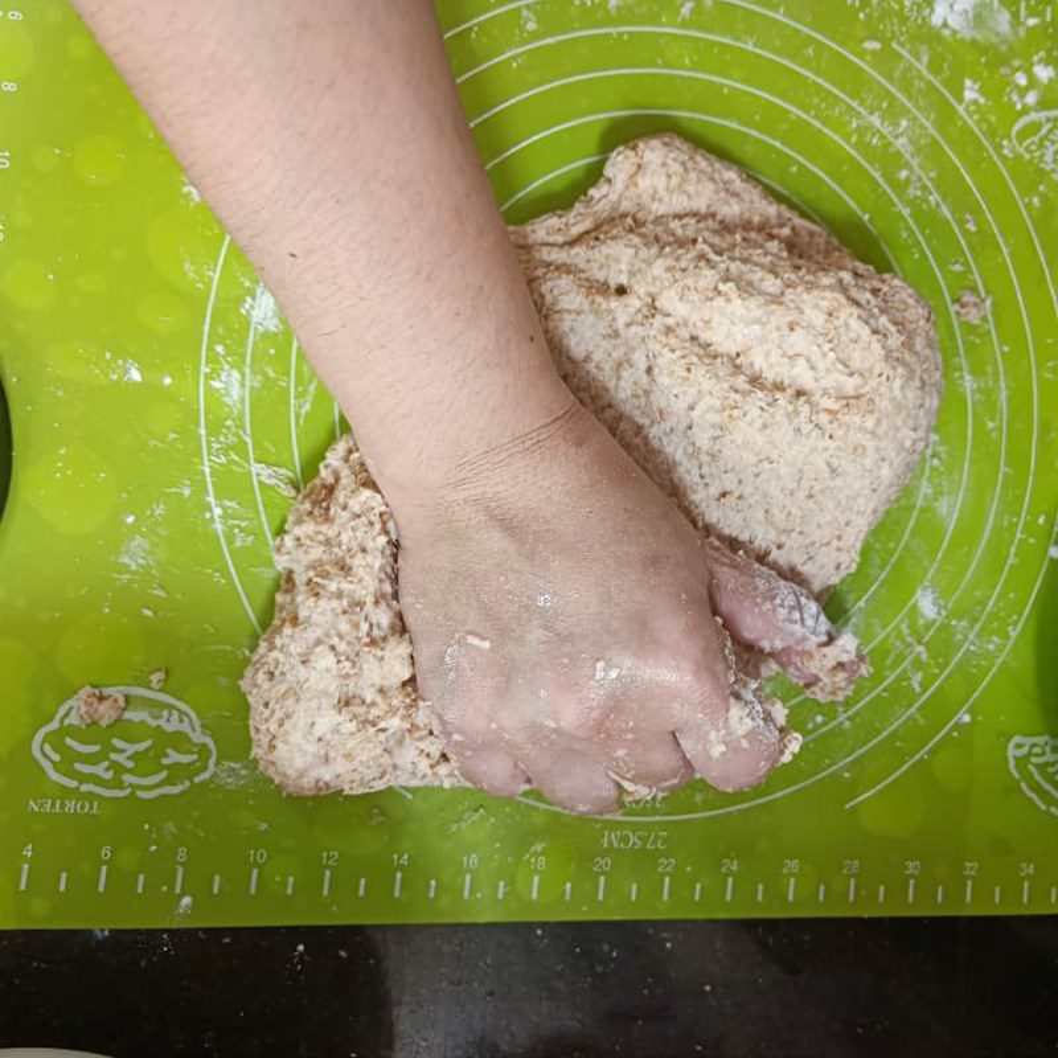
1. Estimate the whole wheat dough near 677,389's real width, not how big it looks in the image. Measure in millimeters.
It measures about 134 mm.
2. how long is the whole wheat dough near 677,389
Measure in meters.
Roughly 0.215 m.
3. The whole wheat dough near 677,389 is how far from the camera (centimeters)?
The whole wheat dough near 677,389 sits about 40.8 cm away.
